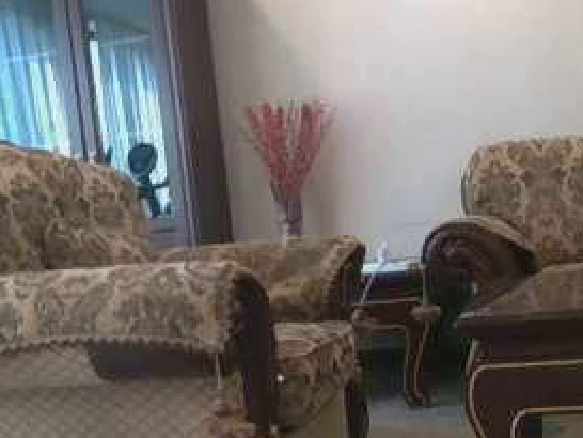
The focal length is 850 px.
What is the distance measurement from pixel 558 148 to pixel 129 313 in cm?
234.0

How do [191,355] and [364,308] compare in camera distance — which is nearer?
[191,355]

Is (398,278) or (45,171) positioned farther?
(398,278)

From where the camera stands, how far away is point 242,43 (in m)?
4.02

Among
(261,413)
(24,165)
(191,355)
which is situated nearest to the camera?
(191,355)

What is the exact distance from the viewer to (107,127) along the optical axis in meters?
3.82

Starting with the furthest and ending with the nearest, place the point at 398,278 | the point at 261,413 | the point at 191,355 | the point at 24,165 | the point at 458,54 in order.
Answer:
1. the point at 458,54
2. the point at 398,278
3. the point at 24,165
4. the point at 261,413
5. the point at 191,355

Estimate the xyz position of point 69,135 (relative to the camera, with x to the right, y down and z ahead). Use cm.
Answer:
(-97.1, -35.9, 383.2)

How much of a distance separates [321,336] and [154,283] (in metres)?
0.61

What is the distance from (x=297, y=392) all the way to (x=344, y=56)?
92.87 inches

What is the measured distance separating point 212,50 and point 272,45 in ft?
0.97

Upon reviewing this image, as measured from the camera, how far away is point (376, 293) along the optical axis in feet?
9.90

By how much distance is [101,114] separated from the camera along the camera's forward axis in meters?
3.82

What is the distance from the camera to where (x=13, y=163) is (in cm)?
210.6

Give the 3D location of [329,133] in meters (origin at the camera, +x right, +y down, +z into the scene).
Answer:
(0.182, -0.385, 3.906)

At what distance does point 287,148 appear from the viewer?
3.83 metres

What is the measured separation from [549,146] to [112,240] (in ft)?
6.27

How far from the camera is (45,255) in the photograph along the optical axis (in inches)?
79.99

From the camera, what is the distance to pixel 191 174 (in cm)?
369.5

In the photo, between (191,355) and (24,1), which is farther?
(24,1)

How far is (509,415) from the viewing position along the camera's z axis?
1.61m

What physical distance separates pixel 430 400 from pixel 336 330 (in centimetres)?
108.1

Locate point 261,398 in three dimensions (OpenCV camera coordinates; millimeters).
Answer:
(-58, 362, 1681)
